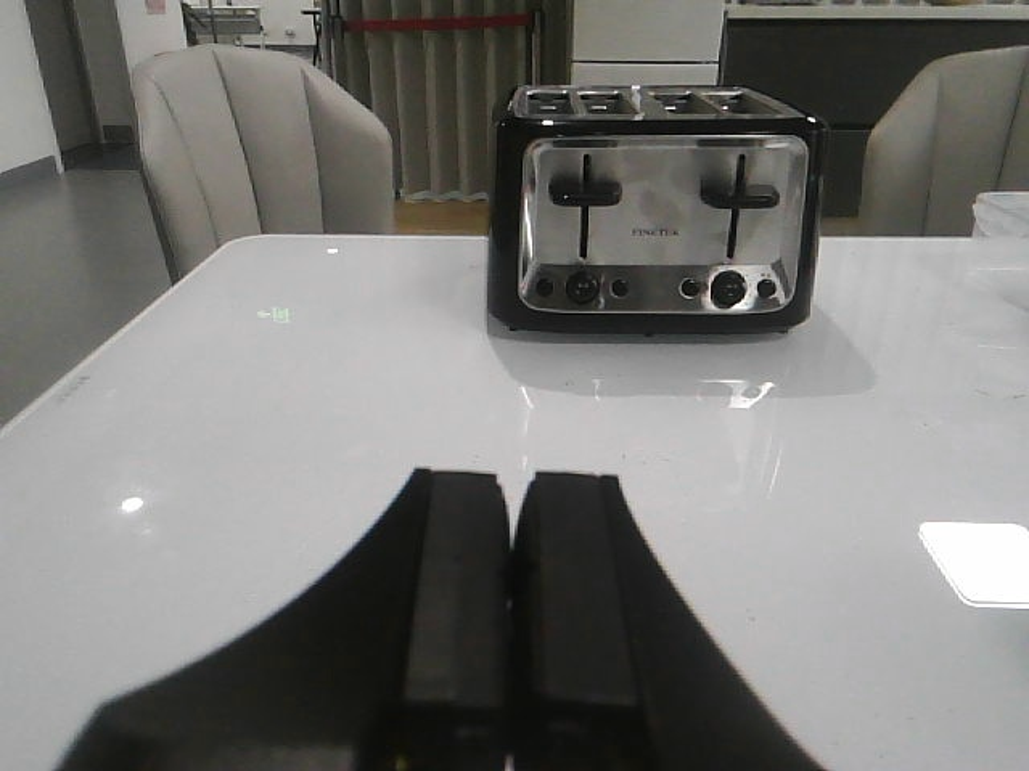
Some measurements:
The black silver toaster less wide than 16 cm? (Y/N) N.
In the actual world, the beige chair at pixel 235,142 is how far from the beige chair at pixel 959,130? They're about 146.2 cm apart.
